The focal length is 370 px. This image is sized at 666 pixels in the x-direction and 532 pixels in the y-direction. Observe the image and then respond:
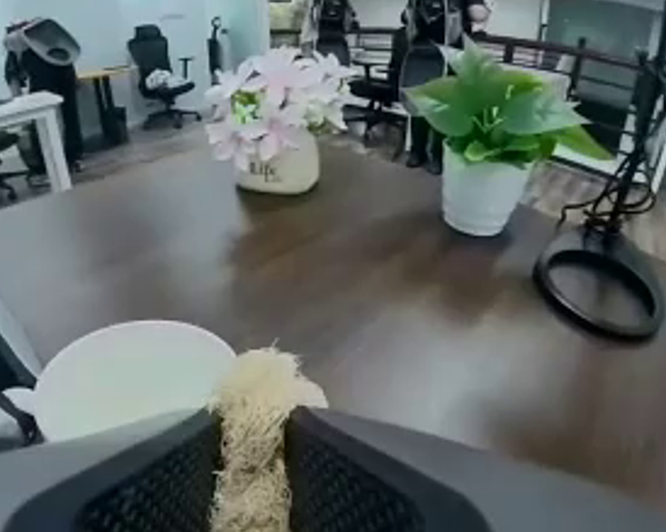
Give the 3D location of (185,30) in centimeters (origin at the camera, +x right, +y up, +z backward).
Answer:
(-174.3, 292.9, -376.5)

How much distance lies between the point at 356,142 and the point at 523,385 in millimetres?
3151

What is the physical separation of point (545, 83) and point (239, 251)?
0.361 meters

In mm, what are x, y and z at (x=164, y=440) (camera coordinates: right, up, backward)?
(-40, -44, -80)

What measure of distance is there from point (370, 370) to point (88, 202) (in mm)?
448

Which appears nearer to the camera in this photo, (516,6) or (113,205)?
(113,205)

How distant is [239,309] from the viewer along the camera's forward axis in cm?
30.3

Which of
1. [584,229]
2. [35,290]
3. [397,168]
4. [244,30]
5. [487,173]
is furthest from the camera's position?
[244,30]

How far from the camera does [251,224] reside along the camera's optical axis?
0.424 m

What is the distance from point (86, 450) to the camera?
64 millimetres

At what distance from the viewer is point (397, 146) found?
3282 millimetres

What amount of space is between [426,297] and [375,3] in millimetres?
5005

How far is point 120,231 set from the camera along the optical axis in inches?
15.43

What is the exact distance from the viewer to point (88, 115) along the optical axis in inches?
119.99

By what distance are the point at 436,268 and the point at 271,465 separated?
303 mm

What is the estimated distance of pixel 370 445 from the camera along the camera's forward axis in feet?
0.276

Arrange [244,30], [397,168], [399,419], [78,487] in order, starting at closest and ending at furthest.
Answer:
1. [78,487]
2. [399,419]
3. [397,168]
4. [244,30]

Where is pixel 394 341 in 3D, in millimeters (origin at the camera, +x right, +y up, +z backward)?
(49, -59, -290)

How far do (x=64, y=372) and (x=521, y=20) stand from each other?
443.9cm

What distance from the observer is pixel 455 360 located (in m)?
0.277

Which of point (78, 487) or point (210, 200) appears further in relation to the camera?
point (210, 200)

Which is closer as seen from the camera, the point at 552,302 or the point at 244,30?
the point at 552,302

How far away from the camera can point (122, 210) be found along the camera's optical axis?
0.436 meters
